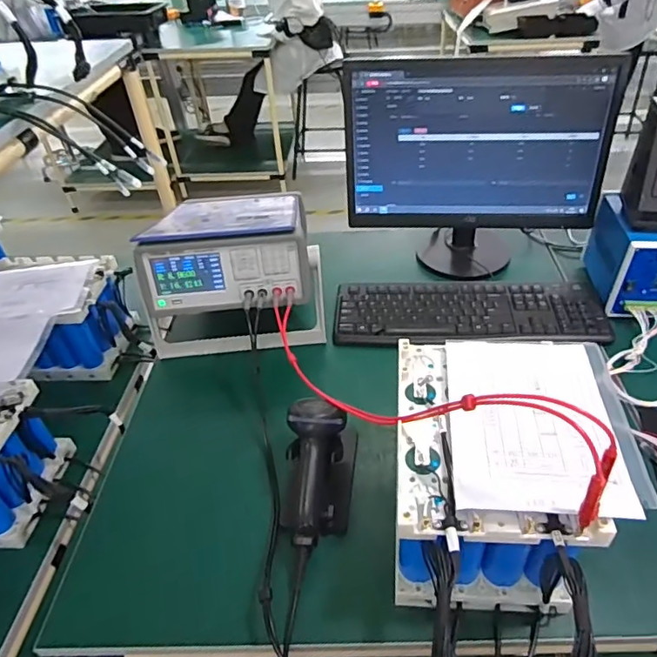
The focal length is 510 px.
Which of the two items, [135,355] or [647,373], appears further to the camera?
[135,355]

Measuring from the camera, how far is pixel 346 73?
839 mm

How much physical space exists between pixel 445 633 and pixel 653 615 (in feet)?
0.940

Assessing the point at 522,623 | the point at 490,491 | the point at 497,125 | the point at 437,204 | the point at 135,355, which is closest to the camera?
the point at 490,491

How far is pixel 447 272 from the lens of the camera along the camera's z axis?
3.372ft

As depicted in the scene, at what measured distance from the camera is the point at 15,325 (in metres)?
0.869

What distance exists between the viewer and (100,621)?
0.474m

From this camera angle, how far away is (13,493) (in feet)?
2.432

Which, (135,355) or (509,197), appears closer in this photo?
(509,197)

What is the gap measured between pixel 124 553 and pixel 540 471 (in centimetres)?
45.0

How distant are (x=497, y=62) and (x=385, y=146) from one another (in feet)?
0.696

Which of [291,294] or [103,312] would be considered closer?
[291,294]

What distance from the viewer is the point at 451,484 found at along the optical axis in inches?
17.21

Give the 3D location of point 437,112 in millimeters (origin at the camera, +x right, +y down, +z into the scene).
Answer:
(181, -350, 839)

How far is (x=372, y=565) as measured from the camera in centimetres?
55.0

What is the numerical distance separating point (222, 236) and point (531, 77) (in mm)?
534

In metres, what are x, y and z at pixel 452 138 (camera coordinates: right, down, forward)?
(0.211, -0.316, 0.857)

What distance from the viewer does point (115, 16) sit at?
90.17 inches

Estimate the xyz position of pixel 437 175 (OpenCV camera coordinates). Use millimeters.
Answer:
(193, -266, 895)

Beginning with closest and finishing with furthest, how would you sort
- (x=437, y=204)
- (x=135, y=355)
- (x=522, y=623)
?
(x=522, y=623) < (x=437, y=204) < (x=135, y=355)

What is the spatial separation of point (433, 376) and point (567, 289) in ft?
1.440

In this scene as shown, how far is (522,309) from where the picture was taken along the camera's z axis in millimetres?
833

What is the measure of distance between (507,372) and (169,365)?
20.68 inches
